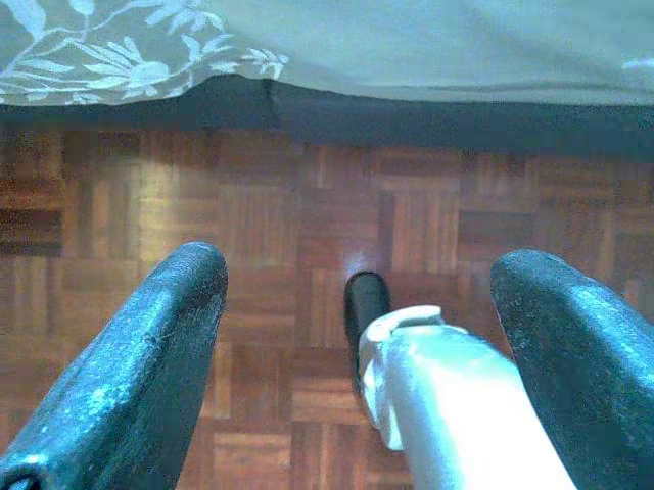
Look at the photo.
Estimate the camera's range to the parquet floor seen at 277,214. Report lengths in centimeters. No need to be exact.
roughly 67 cm

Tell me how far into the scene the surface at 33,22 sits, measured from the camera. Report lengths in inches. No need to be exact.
roughly 11 in

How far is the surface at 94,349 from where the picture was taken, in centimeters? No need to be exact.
roughly 6 cm

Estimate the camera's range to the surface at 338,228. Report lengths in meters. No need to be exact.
roughly 0.67 m

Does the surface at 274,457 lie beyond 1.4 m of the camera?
nope

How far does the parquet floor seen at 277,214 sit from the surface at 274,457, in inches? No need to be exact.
roughly 16 in

